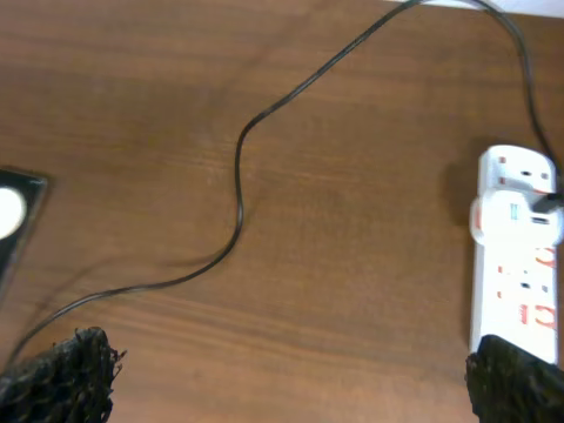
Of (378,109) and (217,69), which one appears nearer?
(378,109)

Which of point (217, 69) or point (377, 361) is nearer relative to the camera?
point (377, 361)

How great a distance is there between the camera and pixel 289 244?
0.379m

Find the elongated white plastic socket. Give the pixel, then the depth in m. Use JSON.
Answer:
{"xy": [517, 294], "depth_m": 0.326}

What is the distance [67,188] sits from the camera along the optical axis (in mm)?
414

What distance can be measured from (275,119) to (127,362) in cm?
28.5

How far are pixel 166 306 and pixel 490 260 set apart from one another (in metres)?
0.305

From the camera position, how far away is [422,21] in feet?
1.473

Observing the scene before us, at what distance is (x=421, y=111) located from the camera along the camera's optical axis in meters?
0.414

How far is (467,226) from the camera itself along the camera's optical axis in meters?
0.373

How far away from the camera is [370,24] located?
1.482 ft

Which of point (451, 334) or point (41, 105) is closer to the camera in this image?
point (451, 334)

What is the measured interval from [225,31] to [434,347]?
41.8cm

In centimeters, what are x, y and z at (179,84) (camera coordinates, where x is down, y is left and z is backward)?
(-14.7, 11.8, -44.4)

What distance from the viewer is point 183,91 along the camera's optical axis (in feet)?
1.446

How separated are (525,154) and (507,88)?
100mm

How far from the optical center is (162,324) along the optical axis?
14.36 inches

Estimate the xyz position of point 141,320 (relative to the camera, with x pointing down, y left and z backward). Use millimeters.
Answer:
(104, 133, -368)
